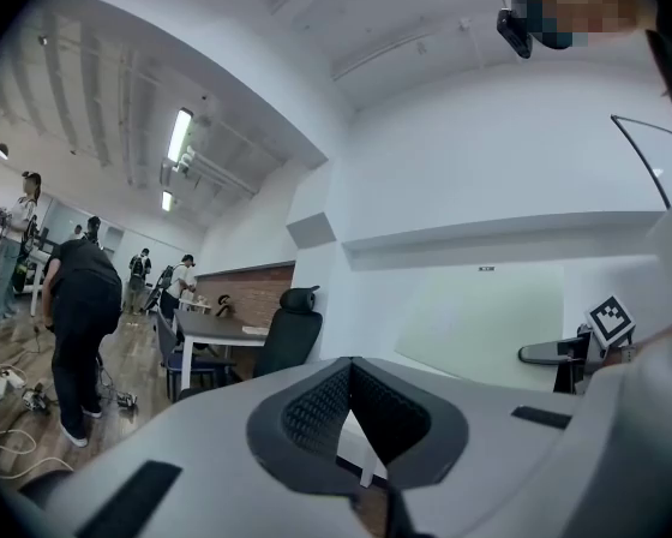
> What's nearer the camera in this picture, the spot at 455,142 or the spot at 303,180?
The spot at 455,142
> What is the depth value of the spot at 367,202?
1132 millimetres
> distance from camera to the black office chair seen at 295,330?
951 millimetres
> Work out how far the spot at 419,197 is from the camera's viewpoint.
902 millimetres
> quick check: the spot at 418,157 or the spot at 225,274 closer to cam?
The spot at 418,157
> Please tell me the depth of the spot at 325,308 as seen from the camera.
1064 millimetres
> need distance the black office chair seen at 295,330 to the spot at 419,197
1000 millimetres
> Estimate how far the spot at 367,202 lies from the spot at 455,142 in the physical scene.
677 millimetres
